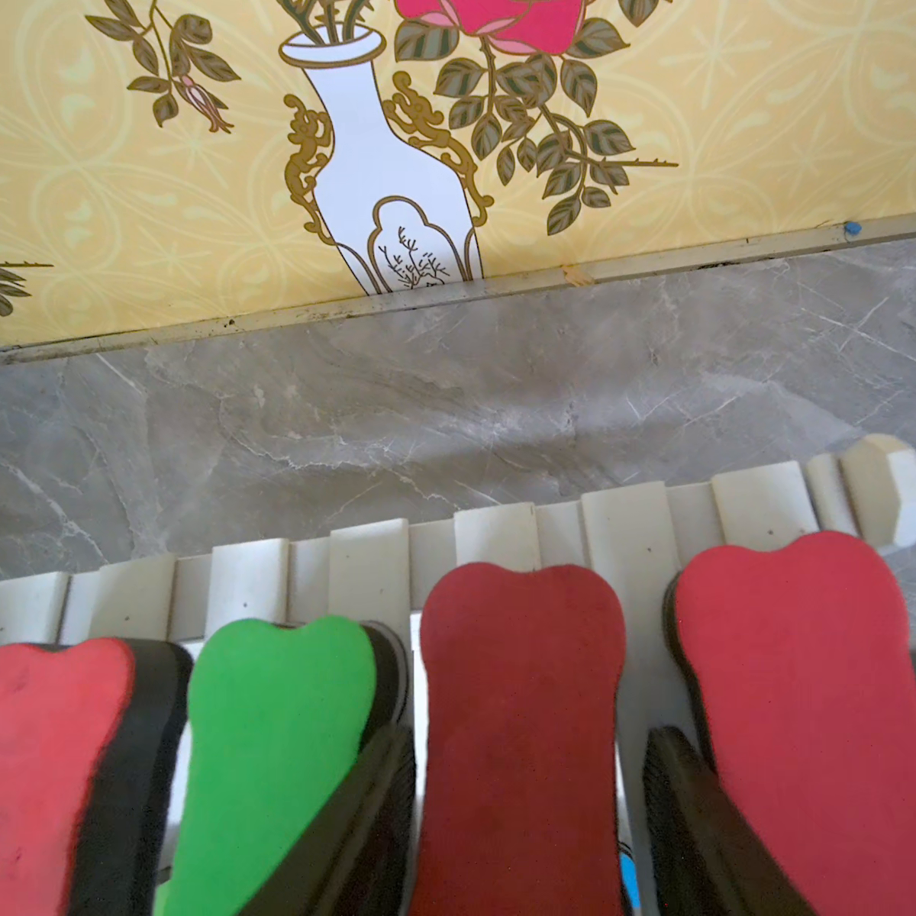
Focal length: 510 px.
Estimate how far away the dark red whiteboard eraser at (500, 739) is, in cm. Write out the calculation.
Real size ≈ 3.1 cm
Opposite edges: (428, 739), (614, 741)
Size in the image = √((614 − 428)² + (741 − 739)²) = 186 px
Distance from the camera = focal length × real size / size in the image = 510 × 3.1 / 186 = 8.5 cm
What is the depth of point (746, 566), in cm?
9.4
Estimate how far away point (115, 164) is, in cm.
38.6
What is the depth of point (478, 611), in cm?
9.7
